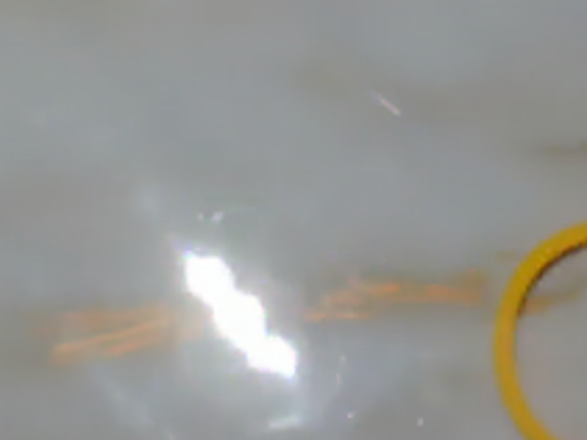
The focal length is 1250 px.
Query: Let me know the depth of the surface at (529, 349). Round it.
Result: 0.28 m
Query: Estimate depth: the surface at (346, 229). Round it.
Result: 0.28 m
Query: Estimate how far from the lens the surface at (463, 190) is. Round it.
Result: 0.28 m
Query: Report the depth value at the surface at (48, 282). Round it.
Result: 0.29 m
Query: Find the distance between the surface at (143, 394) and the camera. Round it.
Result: 0.28 m
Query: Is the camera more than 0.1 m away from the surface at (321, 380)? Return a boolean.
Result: True
